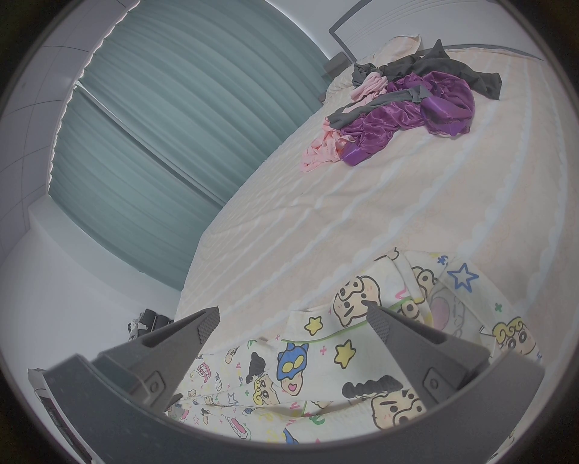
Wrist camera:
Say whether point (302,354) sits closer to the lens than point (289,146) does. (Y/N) Y.
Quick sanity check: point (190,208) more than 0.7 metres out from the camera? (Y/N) Y.
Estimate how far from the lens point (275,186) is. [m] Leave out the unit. 0.55
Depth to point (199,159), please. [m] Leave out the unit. 1.24
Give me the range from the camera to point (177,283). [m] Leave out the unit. 1.95
